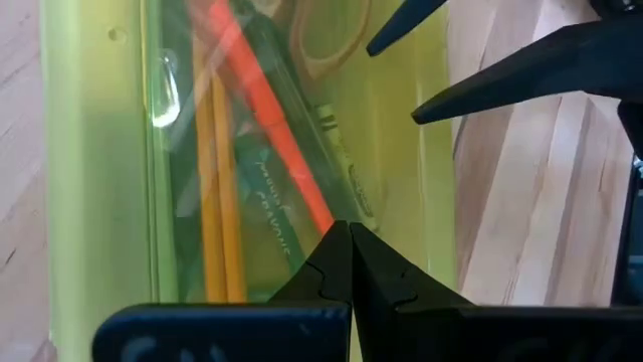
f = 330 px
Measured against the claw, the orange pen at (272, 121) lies left.
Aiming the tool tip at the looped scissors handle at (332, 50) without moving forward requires 0.6 cm left and 6.2 cm up.
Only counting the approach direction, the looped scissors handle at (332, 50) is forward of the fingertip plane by 8.0 cm.
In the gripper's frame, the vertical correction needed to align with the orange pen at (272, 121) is 3.2 cm up.
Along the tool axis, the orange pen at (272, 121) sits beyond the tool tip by 5.0 cm.
